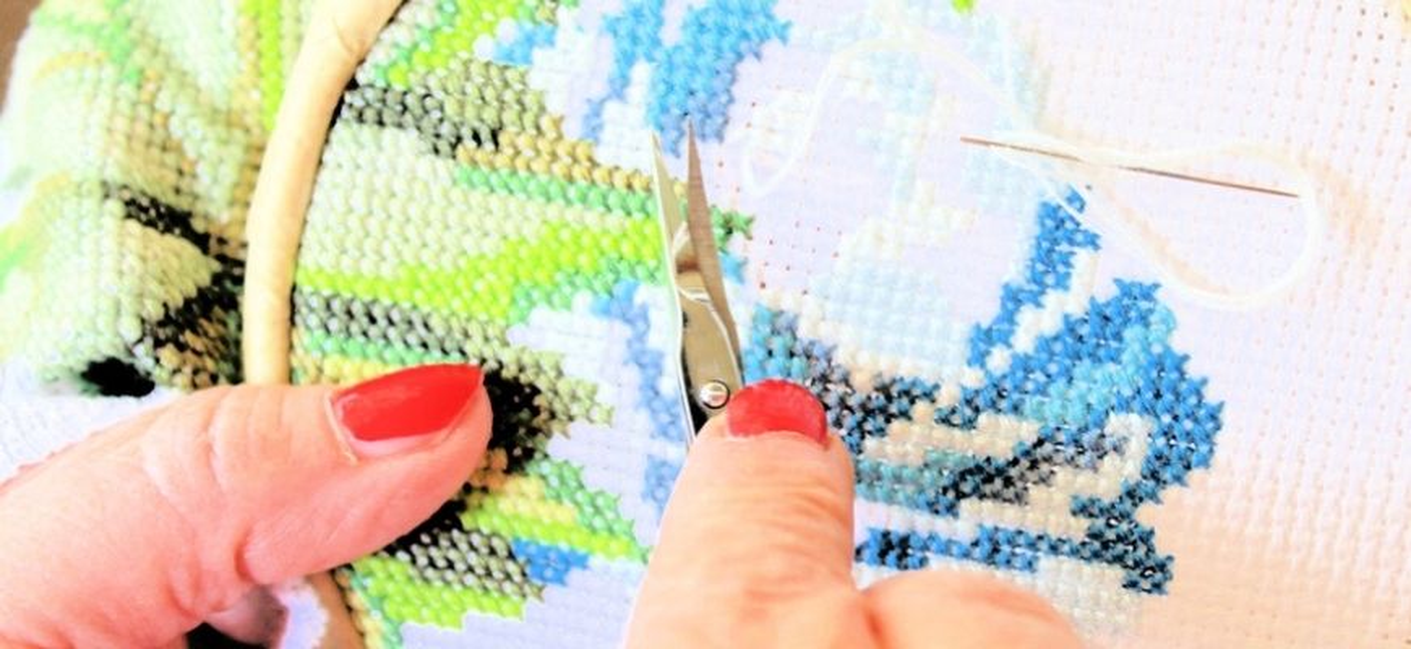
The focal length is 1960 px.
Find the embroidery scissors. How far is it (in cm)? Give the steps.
Position in the image: (698, 292)
Opposite edges: (688, 124), (714, 416)
Size in pixels = √((714 - 688)² + (416 - 124)²) = 293 px
Real size ≈ 3.3 cm
Depth = focal length × real size / size in pixels = 1960 × 3.3 / 293 = 22.1 cm
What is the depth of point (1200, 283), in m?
0.229
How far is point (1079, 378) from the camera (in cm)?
23.2
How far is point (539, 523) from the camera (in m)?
0.244
